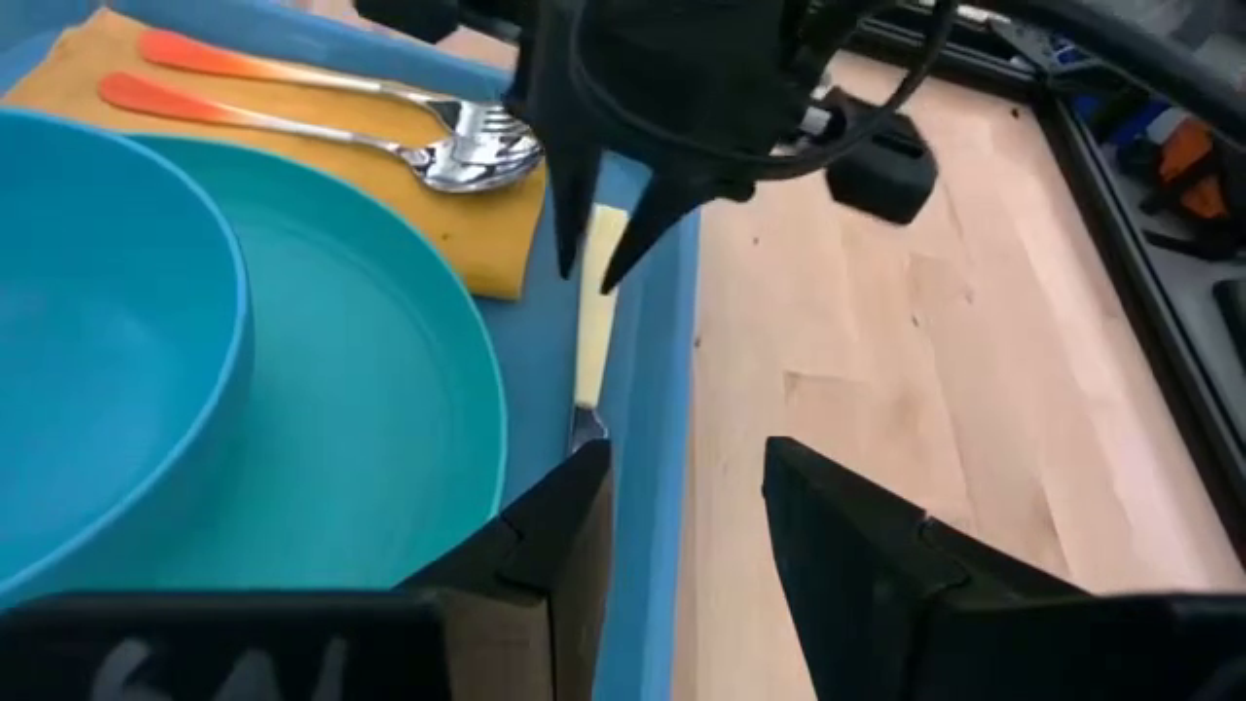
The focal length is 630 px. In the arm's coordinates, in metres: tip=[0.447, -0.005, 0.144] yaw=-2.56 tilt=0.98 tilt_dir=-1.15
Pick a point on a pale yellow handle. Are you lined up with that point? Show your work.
Pale yellow handle: pixel (592, 333)
Where the gripper would land if lowered vertically: (558, 627)
Error right in the picture ≈ 0.006 m
Error up in the picture ≈ 0.126 m
Picture right, in the arm's axes = (cos(yaw), sin(yaw)) = (cos(-2.56), sin(-2.56)) = (-0.836, -0.549)
Picture up, in the arm's axes = (-sin(yaw), cos(yaw)) = (0.549, -0.836)
Move = error right × picture right + error up × picture up = 0.006 × (-0.836, -0.549) + 0.126 × (0.549, -0.836) = (0.064, -0.109) m
Target = tip + move = (0.447, -0.005) + (0.064, -0.109) = (0.511, -0.114) m
Length of the move = √(0.064² + (-0.109)²) = 0.126 m
Lined up (within 0.02 m)? 0.126 ≥ 0.02, so no
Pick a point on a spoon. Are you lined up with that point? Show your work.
Spoon: pixel (468, 166)
Where the gripper would land if lowered vertically: (558, 627)
Error right in the picture ≈ -0.062 m
Error up in the picture ≈ 0.199 m
Picture right, in the arm's axes = (cos(yaw), sin(yaw)) = (cos(-2.56), sin(-2.56)) = (-0.836, -0.549)
Picture up, in the arm's axes = (-sin(yaw), cos(yaw)) = (0.549, -0.836)
Move = error right × picture right + error up × picture up = -0.062 × (-0.836, -0.549) + 0.199 × (0.549, -0.836) = (0.161, -0.132) m
Target = tip + move = (0.447, -0.005) + (0.161, -0.132) = (0.608, -0.137) m
Length of the move = √(0.161² + (-0.132)²) = 0.208 m
Lined up (within 0.02 m)? 0.208 ≥ 0.02, so no
